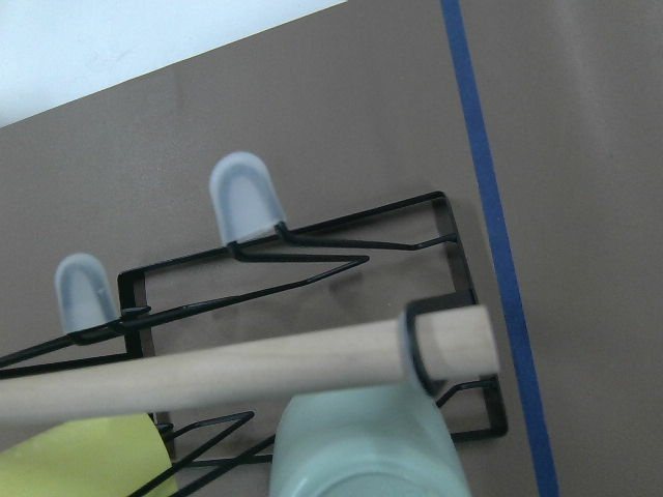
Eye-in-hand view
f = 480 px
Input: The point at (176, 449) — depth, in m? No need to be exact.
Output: 0.32 m.
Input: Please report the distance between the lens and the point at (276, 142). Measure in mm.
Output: 315 mm.
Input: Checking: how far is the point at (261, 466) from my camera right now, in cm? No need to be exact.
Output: 30 cm.
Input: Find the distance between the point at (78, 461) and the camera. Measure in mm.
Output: 193 mm.
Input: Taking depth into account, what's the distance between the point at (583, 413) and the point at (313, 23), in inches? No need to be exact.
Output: 11 in.
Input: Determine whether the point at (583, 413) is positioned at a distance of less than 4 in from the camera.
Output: No.
